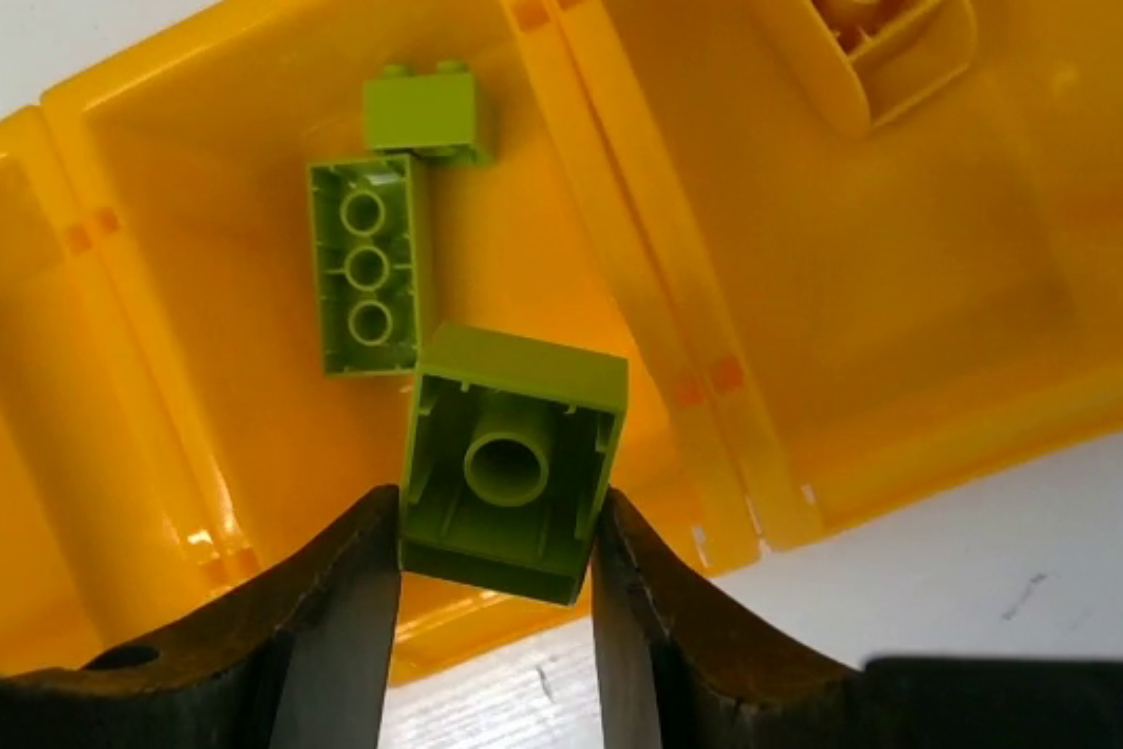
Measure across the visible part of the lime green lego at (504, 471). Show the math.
Physical span ≈ 4.4 cm
Endpoints: (481, 585), (532, 339)
Span in pixels = √((532 - 481)² + (585 - 339)²) = 251 px
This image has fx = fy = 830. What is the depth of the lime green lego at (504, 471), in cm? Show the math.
Distance = focal length · physical span / span in pixels = 830 · 4.4 / 251 = 14.5 cm
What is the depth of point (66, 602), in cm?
28.2
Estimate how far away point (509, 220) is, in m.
0.254
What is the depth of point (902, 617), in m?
0.253
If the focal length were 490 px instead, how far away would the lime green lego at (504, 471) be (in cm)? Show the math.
Distance = focal length · physical span / span in pixels = 490 · 4.4 / 251 = 8.6 cm
